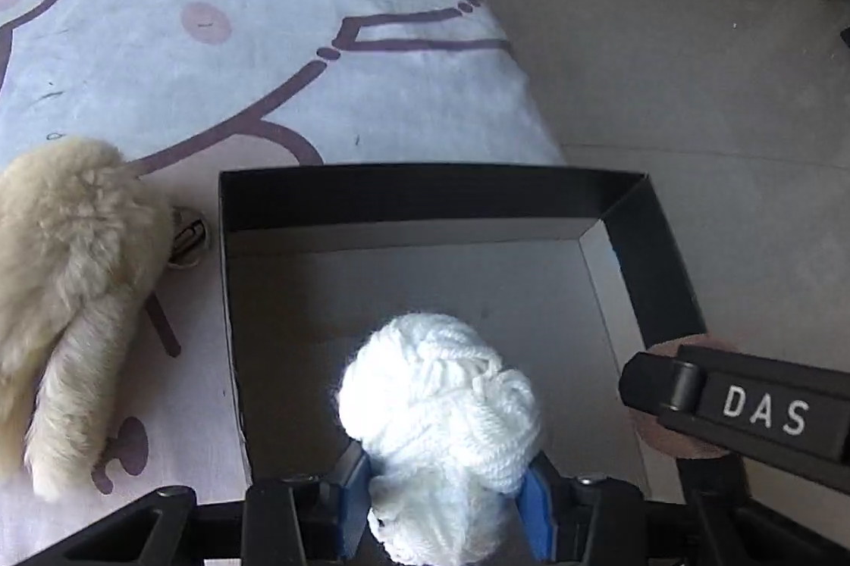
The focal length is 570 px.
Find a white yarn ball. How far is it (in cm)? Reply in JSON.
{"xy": [443, 420], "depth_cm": 13.3}
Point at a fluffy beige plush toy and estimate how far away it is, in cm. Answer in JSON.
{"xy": [14, 301], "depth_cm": 15.5}
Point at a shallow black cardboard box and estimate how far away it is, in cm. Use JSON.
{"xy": [561, 264], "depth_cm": 30.9}
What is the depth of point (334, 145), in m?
0.290
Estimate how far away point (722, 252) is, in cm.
62.4
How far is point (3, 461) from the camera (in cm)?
16.5
